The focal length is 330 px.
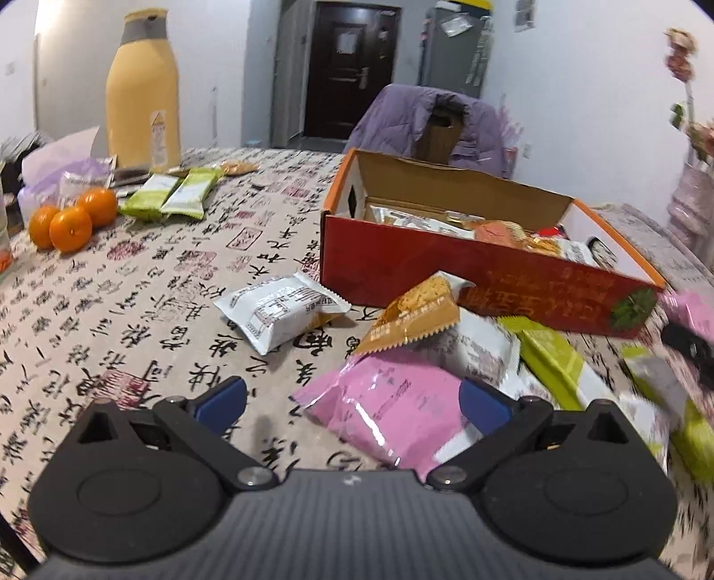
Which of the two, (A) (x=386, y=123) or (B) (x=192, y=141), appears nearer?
(A) (x=386, y=123)

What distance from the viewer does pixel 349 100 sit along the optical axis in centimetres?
407.2

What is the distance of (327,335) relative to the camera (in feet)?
0.741

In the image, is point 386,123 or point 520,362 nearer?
point 520,362

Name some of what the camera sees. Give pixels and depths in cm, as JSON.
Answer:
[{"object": "pink packet", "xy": [393, 411], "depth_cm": 15.9}, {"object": "green bar", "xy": [554, 357], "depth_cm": 19.6}, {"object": "white packet", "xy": [281, 312], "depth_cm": 20.2}, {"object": "orange packet", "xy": [415, 317], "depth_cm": 17.8}, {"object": "tall yellow bottle", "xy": [143, 89], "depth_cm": 37.7}]

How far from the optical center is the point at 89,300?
0.717 feet

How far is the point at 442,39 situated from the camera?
7.273 ft

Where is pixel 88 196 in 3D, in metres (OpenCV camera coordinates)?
(-0.317, -0.120, 0.291)

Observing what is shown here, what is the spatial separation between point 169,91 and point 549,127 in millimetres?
1765

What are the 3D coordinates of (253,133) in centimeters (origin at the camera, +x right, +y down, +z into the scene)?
(-92.4, -151.3, 272.4)

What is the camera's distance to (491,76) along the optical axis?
86.80 inches

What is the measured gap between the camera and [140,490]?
0.149ft

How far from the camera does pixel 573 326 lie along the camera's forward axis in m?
0.252

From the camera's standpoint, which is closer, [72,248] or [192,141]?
[72,248]

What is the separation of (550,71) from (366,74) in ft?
10.752

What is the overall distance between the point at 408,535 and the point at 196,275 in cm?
27.0

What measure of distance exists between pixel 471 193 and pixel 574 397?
318 millimetres

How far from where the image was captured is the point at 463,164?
1.109 m
